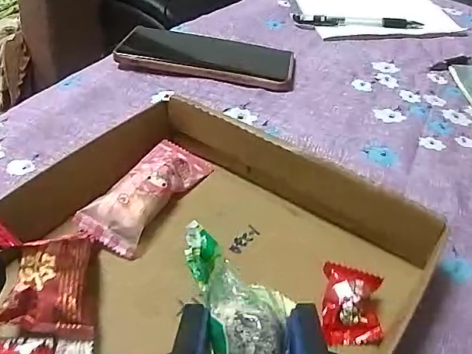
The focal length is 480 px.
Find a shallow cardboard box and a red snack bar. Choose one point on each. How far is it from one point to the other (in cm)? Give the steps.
Shallow cardboard box: pixel (302, 212), depth ≈ 28.9 cm
Red snack bar: pixel (351, 320), depth ≈ 22.2 cm
Offset in the image plane ≈ 5.3 cm
Depth offset = 28.9 − 22.2 = 6.7 cm
Distance = √(offset in the image plane² + depth offset²) = √(5.3² + 6.7²) = 8.5 cm
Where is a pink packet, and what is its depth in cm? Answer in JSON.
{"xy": [117, 219], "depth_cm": 26.0}
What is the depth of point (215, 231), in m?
0.277
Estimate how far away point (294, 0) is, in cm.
56.3
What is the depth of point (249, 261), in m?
0.259
